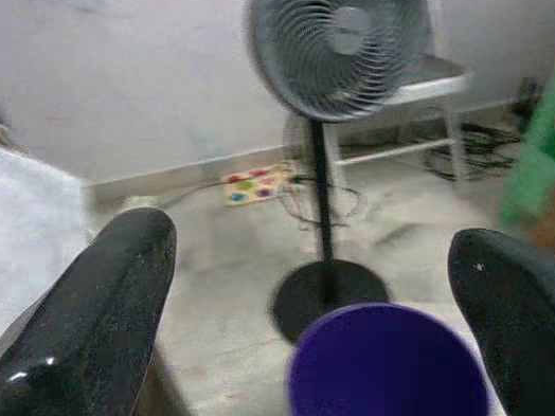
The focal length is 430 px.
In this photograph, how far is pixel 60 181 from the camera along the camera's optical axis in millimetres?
334

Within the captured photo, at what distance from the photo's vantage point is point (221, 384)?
90.6 centimetres

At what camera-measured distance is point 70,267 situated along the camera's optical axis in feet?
0.241

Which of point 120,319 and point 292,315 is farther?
point 292,315

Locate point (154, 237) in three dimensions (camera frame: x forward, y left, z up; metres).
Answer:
(0.086, 0.024, -0.006)

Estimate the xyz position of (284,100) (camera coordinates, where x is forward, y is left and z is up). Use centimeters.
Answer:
(60.2, -1.0, 15.0)

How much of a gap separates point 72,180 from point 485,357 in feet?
1.077

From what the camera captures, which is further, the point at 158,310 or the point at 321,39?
the point at 321,39

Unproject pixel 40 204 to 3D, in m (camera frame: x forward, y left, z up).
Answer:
(0.302, 0.164, 0.002)

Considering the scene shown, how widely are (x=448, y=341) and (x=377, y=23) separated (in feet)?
1.520

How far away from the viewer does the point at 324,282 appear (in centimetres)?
97.5

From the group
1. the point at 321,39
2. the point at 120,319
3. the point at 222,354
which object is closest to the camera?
the point at 120,319

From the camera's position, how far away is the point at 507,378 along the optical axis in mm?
77

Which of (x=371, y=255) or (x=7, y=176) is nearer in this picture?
(x=7, y=176)

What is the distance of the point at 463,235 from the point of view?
0.319 ft

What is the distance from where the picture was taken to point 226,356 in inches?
37.72

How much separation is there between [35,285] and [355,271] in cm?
90.2

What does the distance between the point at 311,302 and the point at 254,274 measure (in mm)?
191

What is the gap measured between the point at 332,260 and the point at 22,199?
2.363 ft

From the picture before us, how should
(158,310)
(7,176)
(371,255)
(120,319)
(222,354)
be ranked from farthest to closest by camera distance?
(371,255)
(222,354)
(7,176)
(158,310)
(120,319)

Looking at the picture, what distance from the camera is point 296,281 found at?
3.549 ft

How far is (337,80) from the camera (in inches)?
24.03

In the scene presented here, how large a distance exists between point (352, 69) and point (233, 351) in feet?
2.163
